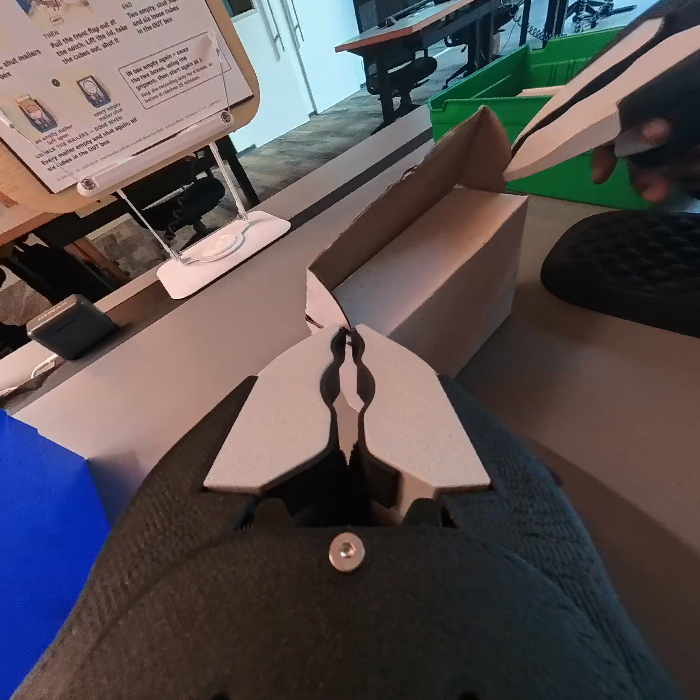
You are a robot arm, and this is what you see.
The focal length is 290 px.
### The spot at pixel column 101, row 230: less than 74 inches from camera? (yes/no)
No.

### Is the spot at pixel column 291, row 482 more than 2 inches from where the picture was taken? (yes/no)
Yes.

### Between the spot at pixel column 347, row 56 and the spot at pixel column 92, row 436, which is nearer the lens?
The spot at pixel column 92, row 436.

